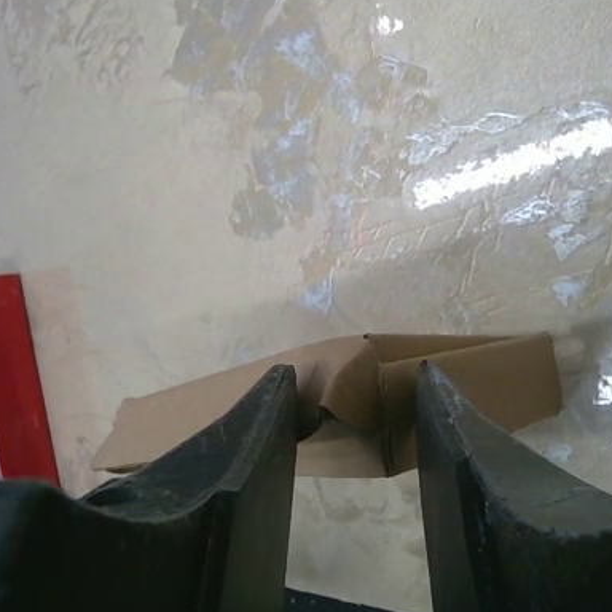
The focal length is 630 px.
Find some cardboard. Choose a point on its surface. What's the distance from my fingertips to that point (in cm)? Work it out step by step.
Where the fingertips would meet: at (357, 381), depth ≈ 14.9 cm
Cardboard: at (356, 380), depth ≈ 14.3 cm
Ahead = object depth - fingertip depth = 14.3 - 14.9 = -0.6 cm
Right of the fingertips ≈ 0.0 cm
Down from the fingertips ≈ -0.1 cm
Total distance = √(ahead² + right² + down²) = √((-0.6)² + 0.0² + (-0.1)²) = 0.6 cm
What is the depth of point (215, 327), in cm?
32.2
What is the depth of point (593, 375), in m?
0.194
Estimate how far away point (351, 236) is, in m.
0.251
